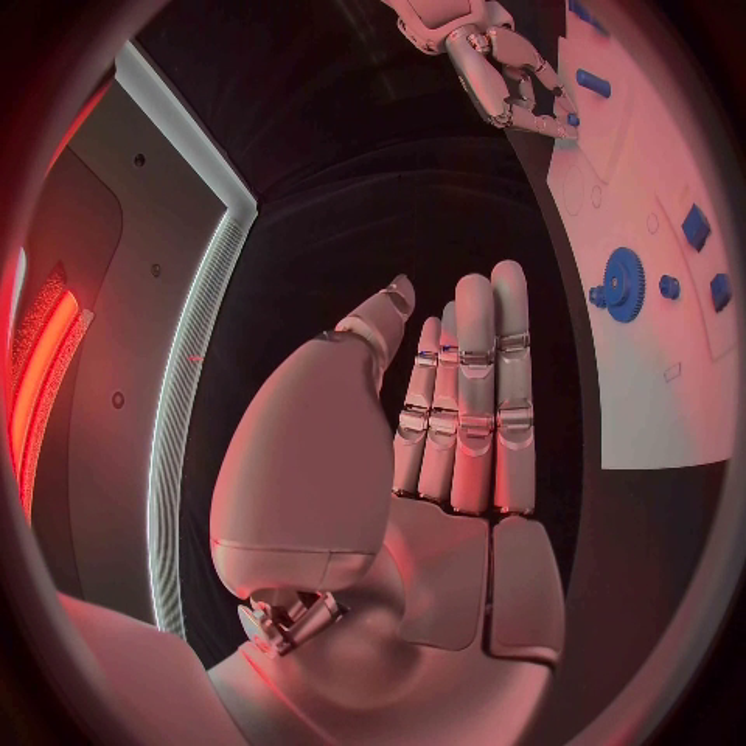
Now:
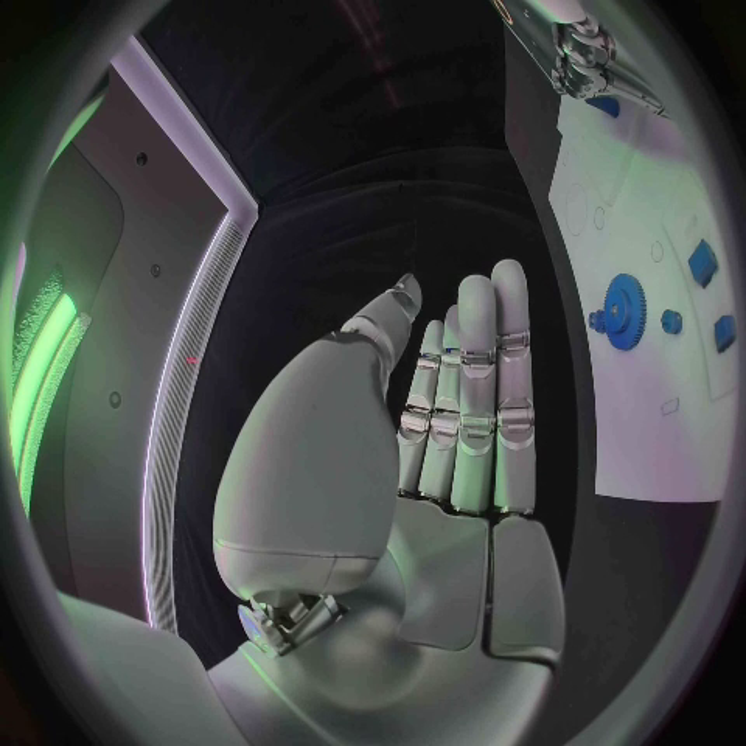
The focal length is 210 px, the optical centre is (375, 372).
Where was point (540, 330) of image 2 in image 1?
[540, 309]
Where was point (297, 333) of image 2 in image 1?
[299, 326]
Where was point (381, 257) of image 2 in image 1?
[381, 247]
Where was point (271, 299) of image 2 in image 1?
[272, 294]
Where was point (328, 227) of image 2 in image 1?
[328, 220]
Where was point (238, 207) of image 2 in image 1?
[237, 204]
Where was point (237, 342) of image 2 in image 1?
[238, 339]
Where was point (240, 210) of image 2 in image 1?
[239, 207]
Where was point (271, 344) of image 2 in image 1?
[273, 338]
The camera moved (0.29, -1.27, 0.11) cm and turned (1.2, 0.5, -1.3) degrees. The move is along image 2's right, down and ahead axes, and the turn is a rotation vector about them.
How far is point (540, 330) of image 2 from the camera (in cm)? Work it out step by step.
Match in image 1: (540, 309)
Lens distortion: too large to triangulate
Estimated depth ≈ 47.0 cm
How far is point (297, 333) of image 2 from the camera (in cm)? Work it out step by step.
Match in image 1: (299, 326)
Lens distortion: small
Corrected for the turn = (299, 326) rotated by (-1.2, -0.5, 1.3) degrees = (298, 329)
Parallax in y = 329 - 333 = -4 px, too small to triangulate
Estimated depth ≈ 81.4 cm
